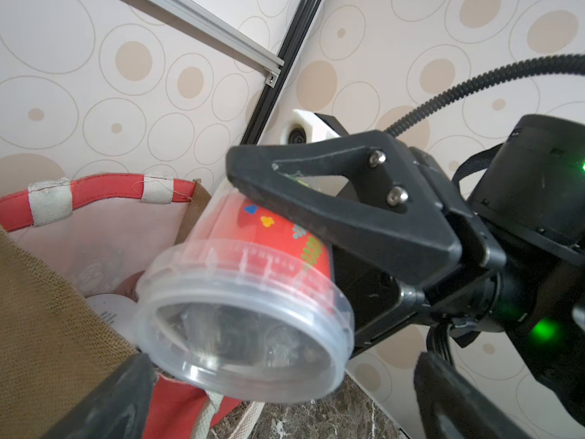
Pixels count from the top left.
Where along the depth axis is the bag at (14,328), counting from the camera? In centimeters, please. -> 19.3
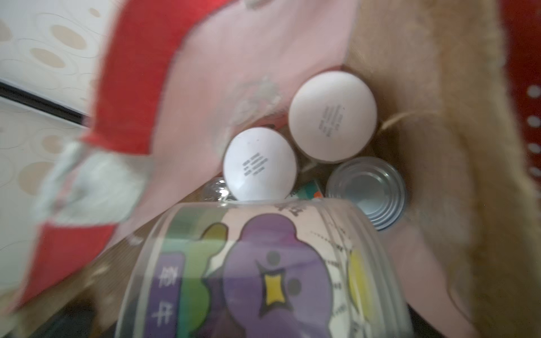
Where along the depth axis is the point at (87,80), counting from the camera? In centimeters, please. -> 54.3
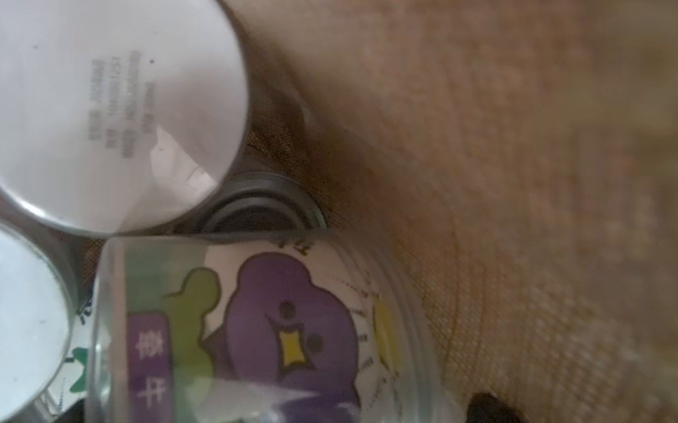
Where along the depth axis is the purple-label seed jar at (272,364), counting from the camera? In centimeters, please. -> 8.1
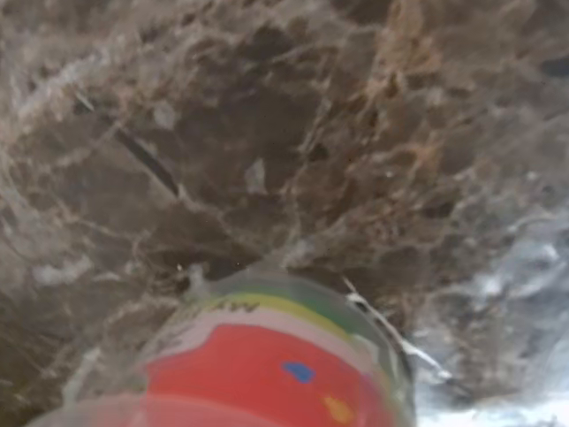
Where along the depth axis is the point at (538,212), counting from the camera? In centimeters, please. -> 10.5
